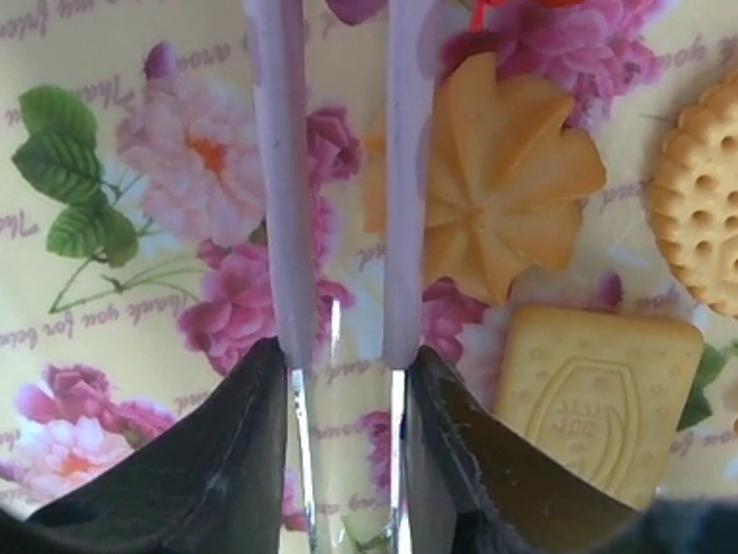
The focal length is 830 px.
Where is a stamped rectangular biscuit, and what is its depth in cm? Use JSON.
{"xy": [599, 369], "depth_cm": 15.4}
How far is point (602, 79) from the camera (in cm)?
14.1
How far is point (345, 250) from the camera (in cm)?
15.8
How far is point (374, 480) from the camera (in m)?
0.179
